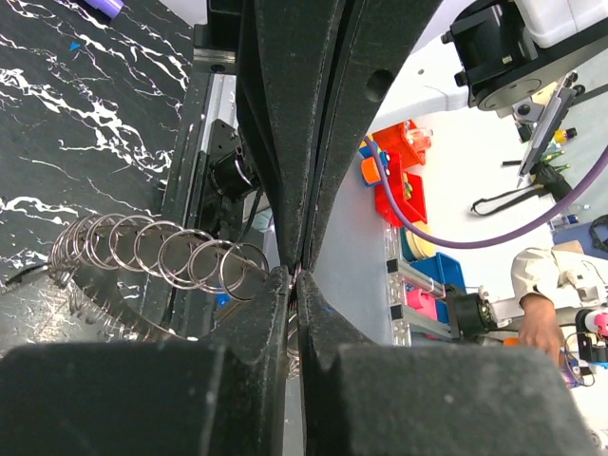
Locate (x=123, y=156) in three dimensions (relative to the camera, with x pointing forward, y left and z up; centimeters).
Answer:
(43.2, 20.3, 8.7)

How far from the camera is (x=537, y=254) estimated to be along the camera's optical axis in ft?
3.20

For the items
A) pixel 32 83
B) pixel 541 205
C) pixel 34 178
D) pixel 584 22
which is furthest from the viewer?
pixel 541 205

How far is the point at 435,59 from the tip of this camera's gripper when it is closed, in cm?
32.5

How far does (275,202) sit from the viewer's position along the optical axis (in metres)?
0.14

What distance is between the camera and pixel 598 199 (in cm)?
216.2

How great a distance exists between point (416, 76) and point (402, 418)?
40.4 centimetres

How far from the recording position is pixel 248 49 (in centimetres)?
11.8

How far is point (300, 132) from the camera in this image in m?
0.12

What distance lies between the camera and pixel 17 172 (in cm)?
34.5

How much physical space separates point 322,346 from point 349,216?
2.376 ft

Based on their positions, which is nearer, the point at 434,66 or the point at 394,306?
the point at 434,66

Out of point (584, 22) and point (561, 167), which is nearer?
point (584, 22)

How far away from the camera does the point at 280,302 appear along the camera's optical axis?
107mm

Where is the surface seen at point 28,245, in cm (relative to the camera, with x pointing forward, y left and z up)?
(33.4, 24.3, -1.3)

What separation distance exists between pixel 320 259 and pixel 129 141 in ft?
1.20

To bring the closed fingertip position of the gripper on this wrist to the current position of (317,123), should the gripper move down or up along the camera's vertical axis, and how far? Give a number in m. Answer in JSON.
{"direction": "up", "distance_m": 0.052}

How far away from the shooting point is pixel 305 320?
9.3 centimetres

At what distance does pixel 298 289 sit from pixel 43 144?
0.37 m

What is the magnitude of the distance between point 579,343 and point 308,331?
964mm

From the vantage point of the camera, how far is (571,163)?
2378mm

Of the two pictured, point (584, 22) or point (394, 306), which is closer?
point (584, 22)

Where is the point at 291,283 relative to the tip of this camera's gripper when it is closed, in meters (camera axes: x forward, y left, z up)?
(-0.012, 0.000, -0.001)

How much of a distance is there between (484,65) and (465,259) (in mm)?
2157

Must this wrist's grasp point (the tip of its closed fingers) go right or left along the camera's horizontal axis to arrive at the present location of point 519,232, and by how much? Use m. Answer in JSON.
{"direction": "right", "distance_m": 0.203}

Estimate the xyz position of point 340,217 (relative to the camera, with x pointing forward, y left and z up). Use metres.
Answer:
(0.759, -0.089, 0.028)

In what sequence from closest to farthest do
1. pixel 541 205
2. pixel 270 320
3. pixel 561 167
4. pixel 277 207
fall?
pixel 270 320 → pixel 277 207 → pixel 541 205 → pixel 561 167
